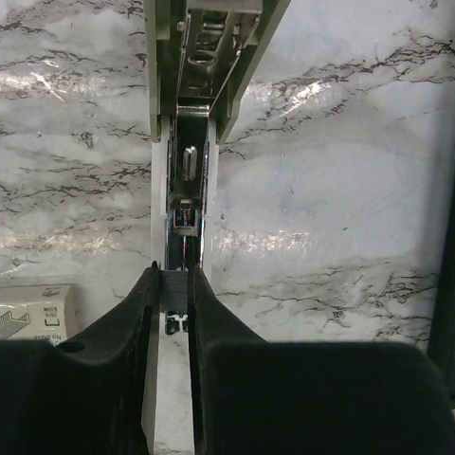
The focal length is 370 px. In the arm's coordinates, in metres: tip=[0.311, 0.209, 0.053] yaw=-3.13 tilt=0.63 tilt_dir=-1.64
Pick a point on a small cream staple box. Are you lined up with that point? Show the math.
Small cream staple box: pixel (21, 312)
Spot straight below the gripper: (175, 275)
Offset right in the picture ≈ -0.072 m
Offset up in the picture ≈ -0.023 m
Picture right, in the arm's axes = (cos(yaw), sin(yaw)) = (cos(-3.13), sin(-3.13)) = (-1.000, -0.012)
Picture up, in the arm's axes = (-sin(yaw), cos(yaw)) = (0.012, -1.000)
Move = offset right × picture right + offset up × picture up = -0.072 × (-1.000, -0.012) + (-0.023) × (0.012, -1.000) = (0.072, 0.024) m
Goal = tip + move = (0.311, 0.209) + (0.072, 0.024) = (0.383, 0.233) m
Length of the move = √(0.072² + 0.024²) = 0.076 m
Lined up (within 0.02 m)? 0.076 ≥ 0.02, so no
